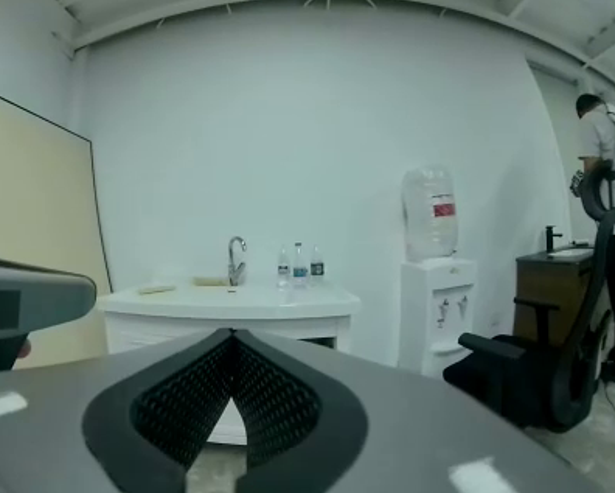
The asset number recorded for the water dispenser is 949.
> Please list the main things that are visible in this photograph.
The photograph shows a white counter with a faucet, three bottles, a water dispenser, a black office chair, a partly visible person, a dark-topped vanity with a black faucet, and parts of a gripper.
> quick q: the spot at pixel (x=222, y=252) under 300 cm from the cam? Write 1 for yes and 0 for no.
1
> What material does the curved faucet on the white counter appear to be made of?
The curved faucet appears to be made of shiny, silver-coloured metal.
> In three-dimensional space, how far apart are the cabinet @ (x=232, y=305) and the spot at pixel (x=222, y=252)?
About 54.1 cm.
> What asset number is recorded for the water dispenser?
The asset number recorded for the water dispenser is 949.
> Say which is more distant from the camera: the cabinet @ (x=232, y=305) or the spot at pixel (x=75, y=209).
The spot at pixel (x=75, y=209).
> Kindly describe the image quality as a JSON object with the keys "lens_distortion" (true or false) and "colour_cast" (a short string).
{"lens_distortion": true, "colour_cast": "slightly green"}
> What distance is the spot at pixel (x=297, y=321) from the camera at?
About 85.1 cm.
